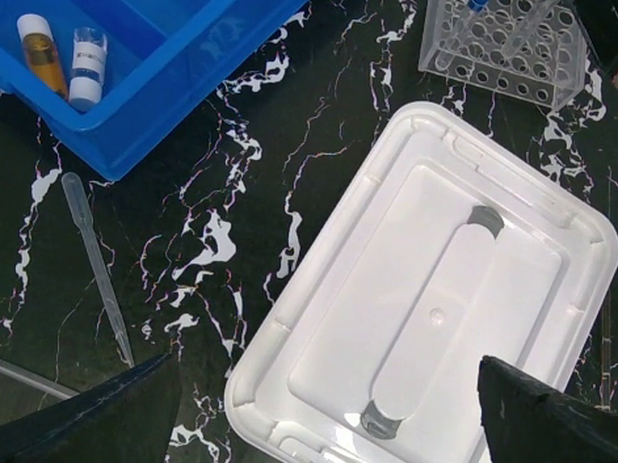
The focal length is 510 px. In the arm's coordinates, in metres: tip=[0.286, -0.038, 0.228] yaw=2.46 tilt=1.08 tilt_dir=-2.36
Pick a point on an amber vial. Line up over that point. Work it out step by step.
Amber vial: pixel (34, 30)
Where the gripper would land: (268, 390)
Offset right in the picture ≈ -0.172 m
Offset up in the picture ≈ 0.240 m
Picture right, in the arm's axes = (cos(yaw), sin(yaw)) = (cos(2.46), sin(2.46)) = (-0.777, 0.630)
Picture up, in the arm's axes = (-sin(yaw), cos(yaw)) = (-0.630, -0.777)
Move = offset right · picture right + offset up · picture up = -0.172 · (-0.777, 0.630) + 0.240 · (-0.630, -0.777) = (-0.018, -0.295) m
Target = tip + move = (0.286, -0.038) + (-0.018, -0.295) = (0.268, -0.333) m
Distance to move = √((-0.018)² + (-0.295)²) = 0.296 m
Lined up before moving (within 0.02 m)? 0.296 ≥ 0.02, so no
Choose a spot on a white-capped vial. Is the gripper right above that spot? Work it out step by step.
White-capped vial: pixel (89, 41)
Where the gripper would land: (268, 390)
Offset right in the picture ≈ -0.135 m
Offset up in the picture ≈ 0.236 m
Picture right, in the arm's axes = (cos(yaw), sin(yaw)) = (cos(2.46), sin(2.46)) = (-0.777, 0.630)
Picture up, in the arm's axes = (-sin(yaw), cos(yaw)) = (-0.630, -0.777)
Move = offset right · picture right + offset up · picture up = -0.135 · (-0.777, 0.630) + 0.236 · (-0.630, -0.777) = (-0.044, -0.268) m
Target = tip + move = (0.286, -0.038) + (-0.044, -0.268) = (0.242, -0.306) m
Distance to move = √((-0.044)² + (-0.268)²) = 0.272 m
Lined up (within 0.02 m)? 0.272 ≥ 0.02, so no
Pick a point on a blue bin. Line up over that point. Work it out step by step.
Blue bin: pixel (180, 34)
Where the gripper would land: (268, 390)
Offset right in the picture ≈ -0.067 m
Offset up in the picture ≈ 0.205 m
Picture right, in the arm's axes = (cos(yaw), sin(yaw)) = (cos(2.46), sin(2.46)) = (-0.777, 0.630)
Picture up, in the arm's axes = (-sin(yaw), cos(yaw)) = (-0.630, -0.777)
Move = offset right · picture right + offset up · picture up = -0.067 · (-0.777, 0.630) + 0.205 · (-0.630, -0.777) = (-0.077, -0.201) m
Target = tip + move = (0.286, -0.038) + (-0.077, -0.201) = (0.209, -0.239) m
Distance to move = √((-0.077)² + (-0.201)²) = 0.215 m
Lined up before moving (within 0.02 m)? 0.215 ≥ 0.02, so no
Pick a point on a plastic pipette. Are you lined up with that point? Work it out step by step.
Plastic pipette: pixel (72, 185)
Where the gripper would land: (268, 390)
Offset right in the picture ≈ -0.141 m
Offset up in the picture ≈ 0.138 m
Picture right, in the arm's axes = (cos(yaw), sin(yaw)) = (cos(2.46), sin(2.46)) = (-0.777, 0.630)
Picture up, in the arm's axes = (-sin(yaw), cos(yaw)) = (-0.630, -0.777)
Move = offset right · picture right + offset up · picture up = -0.141 · (-0.777, 0.630) + 0.138 · (-0.630, -0.777) = (0.023, -0.196) m
Target = tip + move = (0.286, -0.038) + (0.023, -0.196) = (0.309, -0.234) m
Distance to move = √(0.023² + (-0.196)²) = 0.197 m
Lined up (within 0.02 m)? 0.197 ≥ 0.02, so no
